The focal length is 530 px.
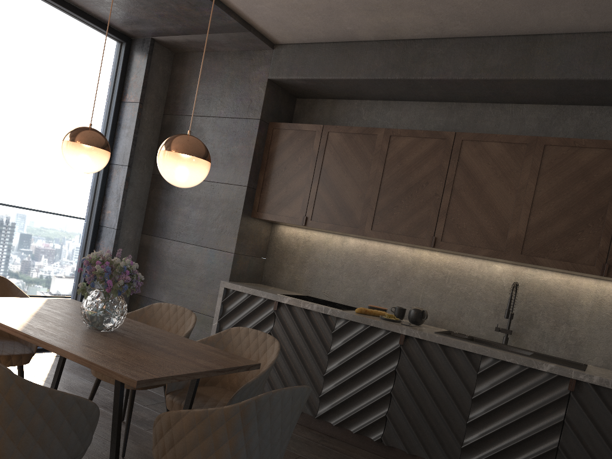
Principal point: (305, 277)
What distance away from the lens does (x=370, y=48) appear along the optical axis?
4.12 m

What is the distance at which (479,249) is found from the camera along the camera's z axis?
147 inches

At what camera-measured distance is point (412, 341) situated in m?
3.73

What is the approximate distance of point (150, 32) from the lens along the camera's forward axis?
4.76 meters

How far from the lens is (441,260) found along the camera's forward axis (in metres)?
4.23

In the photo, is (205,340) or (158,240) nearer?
(205,340)

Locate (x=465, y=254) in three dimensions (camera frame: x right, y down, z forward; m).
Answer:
(1.21, -0.17, 3.99)

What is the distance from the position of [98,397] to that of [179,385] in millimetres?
1301

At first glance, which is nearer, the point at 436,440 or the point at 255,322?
the point at 436,440

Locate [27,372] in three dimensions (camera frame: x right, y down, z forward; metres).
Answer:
(-2.17, 0.74, 4.10)

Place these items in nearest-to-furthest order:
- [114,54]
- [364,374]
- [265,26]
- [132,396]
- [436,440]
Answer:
[132,396] < [436,440] < [364,374] < [265,26] < [114,54]

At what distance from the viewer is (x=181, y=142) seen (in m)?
2.29

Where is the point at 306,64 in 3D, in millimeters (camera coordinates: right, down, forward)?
(2, -1784, 4407)

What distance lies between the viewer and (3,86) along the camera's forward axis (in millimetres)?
4150

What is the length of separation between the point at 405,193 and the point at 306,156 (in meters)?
0.98

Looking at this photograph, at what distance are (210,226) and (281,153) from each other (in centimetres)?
93

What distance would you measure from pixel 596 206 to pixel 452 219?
923 mm

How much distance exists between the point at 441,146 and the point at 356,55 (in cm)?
102

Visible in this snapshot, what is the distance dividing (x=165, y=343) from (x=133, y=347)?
0.75ft

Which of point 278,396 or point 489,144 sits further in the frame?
point 489,144

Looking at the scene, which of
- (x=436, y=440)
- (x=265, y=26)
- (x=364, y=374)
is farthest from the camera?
(x=265, y=26)

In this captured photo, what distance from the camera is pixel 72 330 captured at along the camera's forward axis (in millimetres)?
2455

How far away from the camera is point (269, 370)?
9.15 ft
